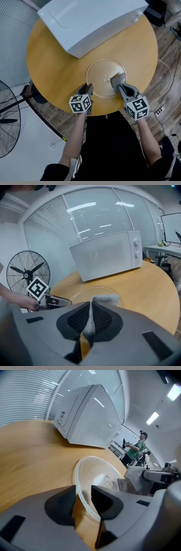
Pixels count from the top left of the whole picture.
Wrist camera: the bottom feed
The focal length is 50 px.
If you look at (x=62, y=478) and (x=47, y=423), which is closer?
(x=62, y=478)

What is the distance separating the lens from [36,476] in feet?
0.247

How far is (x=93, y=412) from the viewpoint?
15.7 centimetres

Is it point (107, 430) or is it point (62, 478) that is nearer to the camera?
point (62, 478)

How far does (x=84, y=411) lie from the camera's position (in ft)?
0.440

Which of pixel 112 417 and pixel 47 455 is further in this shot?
pixel 112 417

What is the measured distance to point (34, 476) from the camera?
7.2 cm

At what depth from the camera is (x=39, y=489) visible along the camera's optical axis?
6.4 cm

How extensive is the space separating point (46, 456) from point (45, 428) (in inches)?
9.79

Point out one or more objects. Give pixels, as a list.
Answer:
- person (135, 447)

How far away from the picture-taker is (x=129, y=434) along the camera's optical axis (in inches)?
79.49

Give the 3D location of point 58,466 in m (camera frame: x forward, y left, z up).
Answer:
(0.126, 0.083, -0.017)

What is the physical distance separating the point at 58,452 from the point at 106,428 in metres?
0.287

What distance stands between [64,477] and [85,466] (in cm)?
6.3

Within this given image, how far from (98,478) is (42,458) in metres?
0.167

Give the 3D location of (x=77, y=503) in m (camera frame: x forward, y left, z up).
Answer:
(0.090, 0.024, -0.090)

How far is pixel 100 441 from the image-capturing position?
0.353 meters

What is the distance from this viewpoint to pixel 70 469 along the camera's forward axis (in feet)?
0.467
